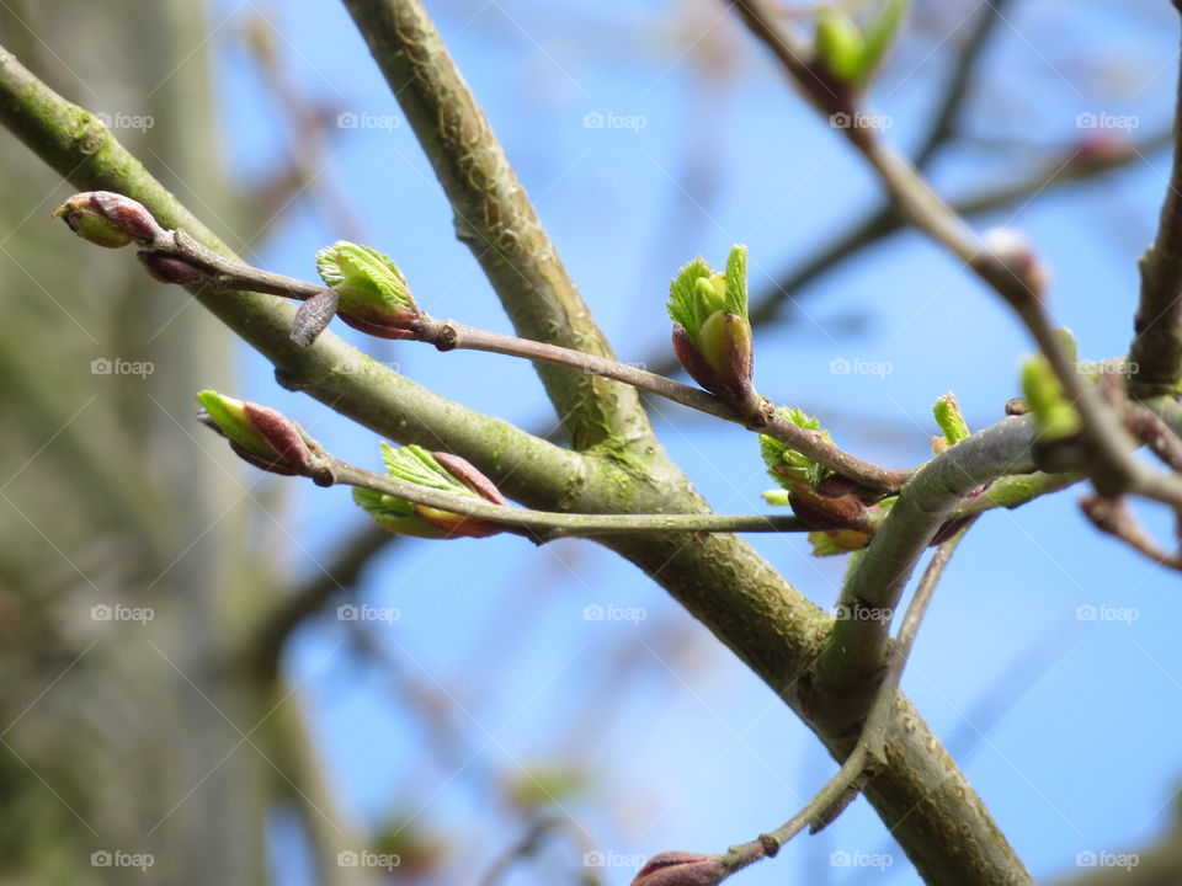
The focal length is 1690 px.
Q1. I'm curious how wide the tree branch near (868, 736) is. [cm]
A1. 0.3 cm.

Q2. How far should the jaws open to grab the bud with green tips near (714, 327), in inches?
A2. 0.3 in.

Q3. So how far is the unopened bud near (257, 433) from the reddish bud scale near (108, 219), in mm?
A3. 24 mm.

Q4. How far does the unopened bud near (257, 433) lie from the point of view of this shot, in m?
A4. 0.161 m.

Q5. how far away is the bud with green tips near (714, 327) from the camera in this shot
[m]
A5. 0.158 m.

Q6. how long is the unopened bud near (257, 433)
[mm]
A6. 13 mm.

